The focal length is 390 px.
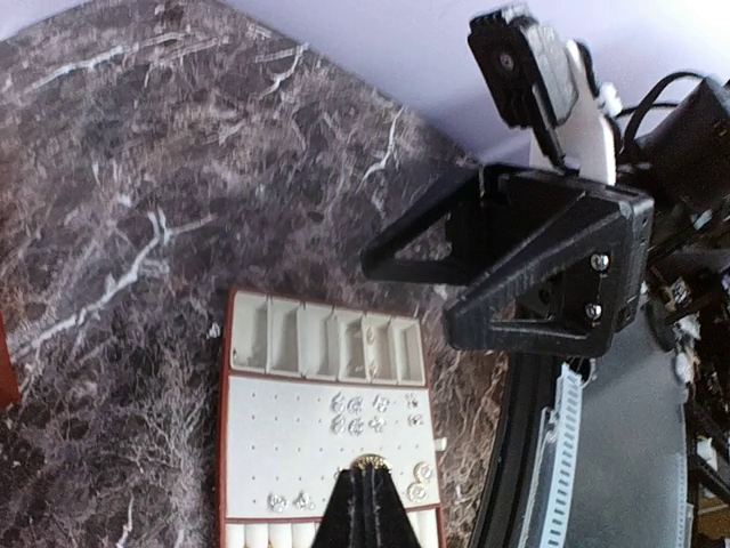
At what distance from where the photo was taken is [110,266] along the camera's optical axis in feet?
0.801

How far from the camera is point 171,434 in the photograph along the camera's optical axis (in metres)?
0.213

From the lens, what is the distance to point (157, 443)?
20.6 cm

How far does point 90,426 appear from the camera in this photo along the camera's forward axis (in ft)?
0.623

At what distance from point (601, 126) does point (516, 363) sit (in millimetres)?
290

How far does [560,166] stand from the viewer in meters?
0.159

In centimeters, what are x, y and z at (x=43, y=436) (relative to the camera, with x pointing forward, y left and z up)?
(17.1, 18.9, -9.7)

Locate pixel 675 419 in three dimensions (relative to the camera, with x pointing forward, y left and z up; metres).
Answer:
(0.503, -0.573, -0.257)

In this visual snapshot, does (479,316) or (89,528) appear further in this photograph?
(89,528)

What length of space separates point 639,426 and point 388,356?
0.444 meters

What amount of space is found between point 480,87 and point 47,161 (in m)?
0.573

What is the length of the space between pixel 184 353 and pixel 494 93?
23.9 centimetres

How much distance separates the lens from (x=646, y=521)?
353mm

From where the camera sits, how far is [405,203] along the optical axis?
1.384 ft

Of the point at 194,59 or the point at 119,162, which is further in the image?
the point at 194,59

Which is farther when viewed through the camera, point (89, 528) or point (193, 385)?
point (193, 385)

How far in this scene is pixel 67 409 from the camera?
0.187 meters
